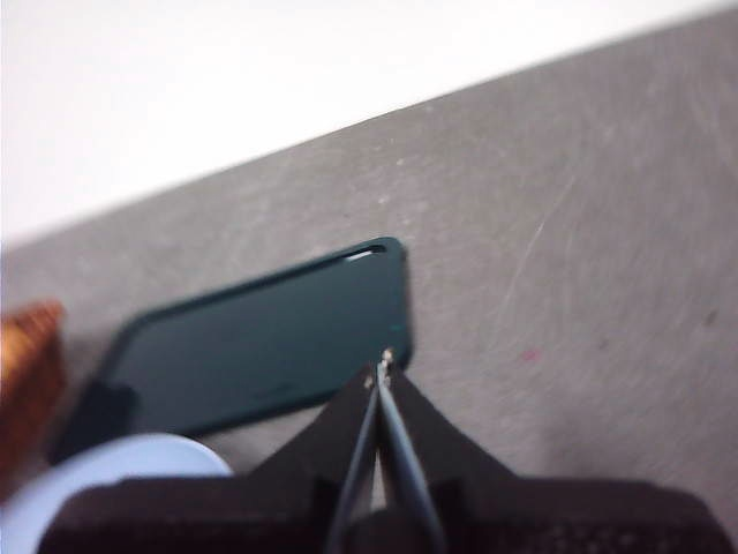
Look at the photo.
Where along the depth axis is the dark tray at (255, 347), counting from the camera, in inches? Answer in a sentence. From the lens, the dark tray at (255, 347) is about 15 inches away.
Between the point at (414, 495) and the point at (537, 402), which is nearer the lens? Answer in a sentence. Checking the point at (537, 402) against the point at (414, 495), the one with less depth is the point at (414, 495).
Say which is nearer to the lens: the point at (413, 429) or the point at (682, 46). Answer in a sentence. The nearer to the camera, of the point at (413, 429) and the point at (682, 46), is the point at (413, 429).
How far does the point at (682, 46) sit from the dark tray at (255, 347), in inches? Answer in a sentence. From the dark tray at (255, 347) to the point at (682, 46) it is 21 inches.
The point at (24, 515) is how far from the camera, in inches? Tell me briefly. The depth of the point at (24, 515) is 12 inches.
